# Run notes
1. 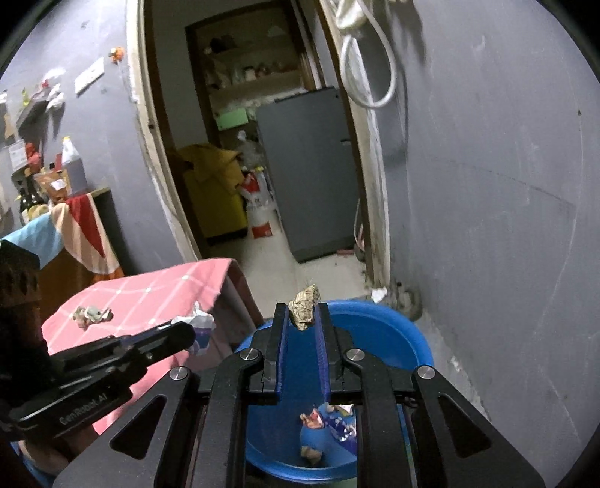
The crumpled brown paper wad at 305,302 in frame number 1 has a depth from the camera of 12.7cm.
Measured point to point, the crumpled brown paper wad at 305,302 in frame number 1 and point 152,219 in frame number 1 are 80.7cm apart.
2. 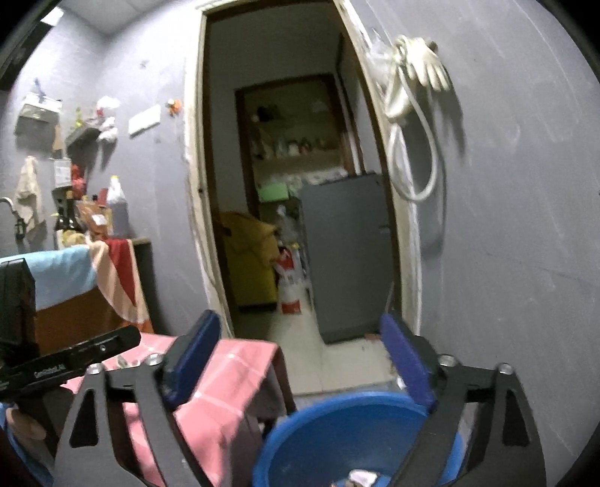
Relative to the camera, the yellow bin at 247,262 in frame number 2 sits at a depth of 171.7cm.
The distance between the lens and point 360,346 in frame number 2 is 112.5cm.
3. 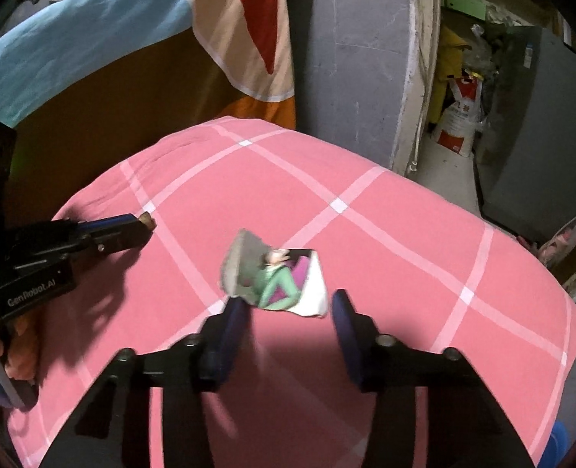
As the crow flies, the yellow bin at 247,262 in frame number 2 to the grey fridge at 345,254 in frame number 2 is 86.6cm.
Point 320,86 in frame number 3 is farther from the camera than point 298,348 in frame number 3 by 37.6cm.
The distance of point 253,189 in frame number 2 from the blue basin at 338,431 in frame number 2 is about 186.3cm.
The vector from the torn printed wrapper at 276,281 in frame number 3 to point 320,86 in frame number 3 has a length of 53.0cm.
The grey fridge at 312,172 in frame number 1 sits 105.1cm from the camera.
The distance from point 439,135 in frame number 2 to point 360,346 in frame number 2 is 104.9cm.
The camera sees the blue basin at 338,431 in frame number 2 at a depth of 30.9cm.
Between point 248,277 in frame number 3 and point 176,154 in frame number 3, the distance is 14.8cm.
